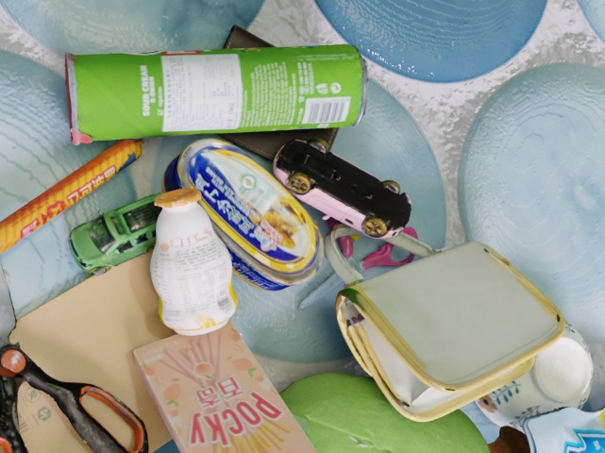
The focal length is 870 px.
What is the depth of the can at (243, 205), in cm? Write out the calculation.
Edges: (187, 146), (306, 280)
Real span parallel to the image plane ≈ 14.7 cm
Apparent span = √((306 − 187)² + (280 − 146)²) = 179 px
Distance from the camera = focal length × real span ÷ apparent span = 870 × 14.7 ÷ 179 = 71.4 cm
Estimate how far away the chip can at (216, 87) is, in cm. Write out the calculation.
Edges: (68, 99), (365, 87)
Real span parallel to the image plane ≈ 23.9 cm
Apparent span = √((365 − 68)² + (99 − 87)²) = 297 px
Distance from the camera = focal length × real span ÷ apparent span = 870 × 23.9 ÷ 297 = 70.0 cm
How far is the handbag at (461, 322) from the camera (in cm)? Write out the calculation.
Edges: (337, 322), (566, 322)
Real span parallel to the image plane ≈ 18.7 cm
Apparent span = 566 − 337 = 229 px
Distance from the camera = focal length × real span ÷ apparent span = 870 × 18.7 ÷ 229 = 71.0 cm
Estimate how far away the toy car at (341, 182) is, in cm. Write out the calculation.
Edges: (275, 155), (407, 223)
Real span parallel to the image plane ≈ 12.4 cm
Apparent span = √((407 − 275)² + (223 − 155)²) = 148 px
Distance from the camera = focal length × real span ÷ apparent span = 870 × 12.4 ÷ 148 = 72.9 cm
